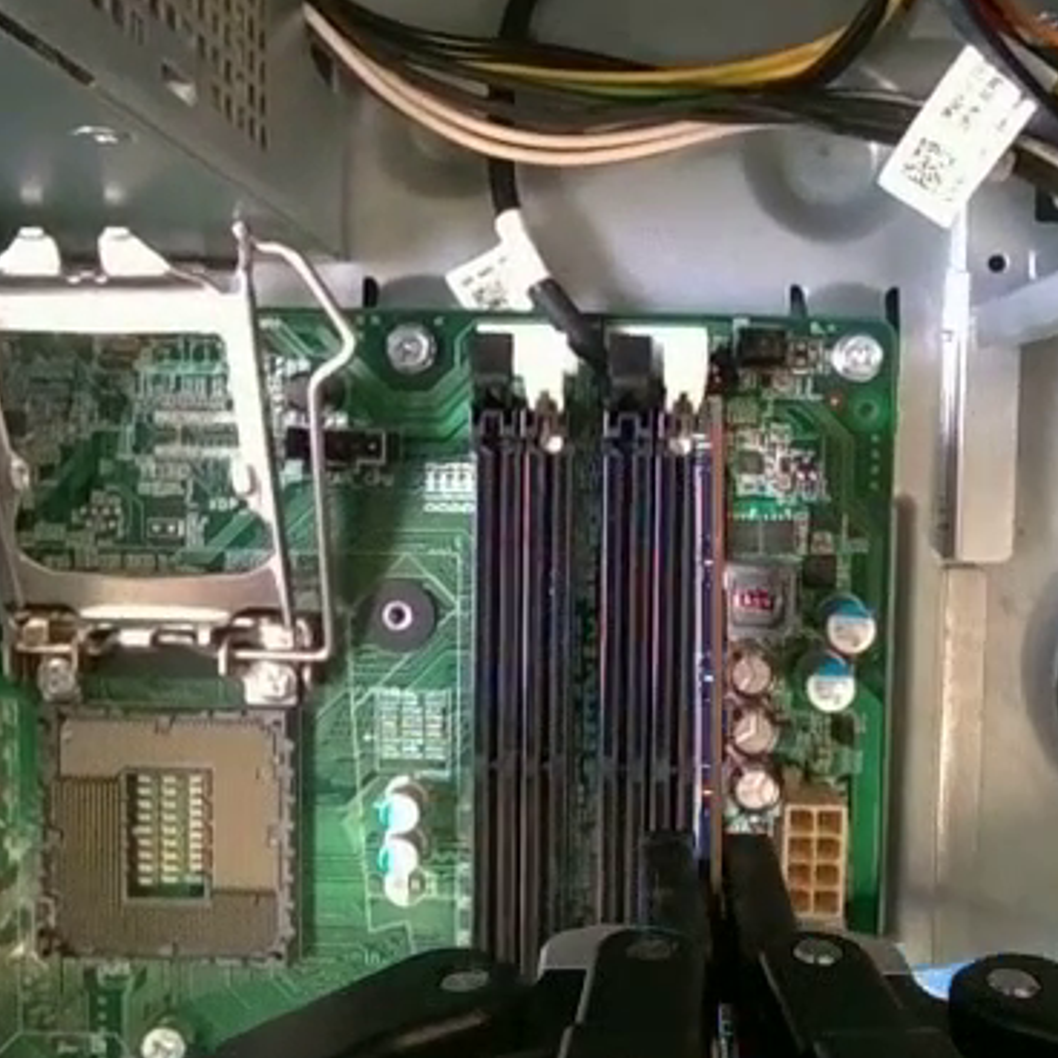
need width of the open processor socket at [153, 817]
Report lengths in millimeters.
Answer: Approx. 40 mm
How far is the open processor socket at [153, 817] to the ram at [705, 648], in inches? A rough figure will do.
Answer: Approx. 4 in
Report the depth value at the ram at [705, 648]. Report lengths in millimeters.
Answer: Approx. 180 mm
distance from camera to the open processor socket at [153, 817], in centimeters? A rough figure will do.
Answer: Approx. 19 cm
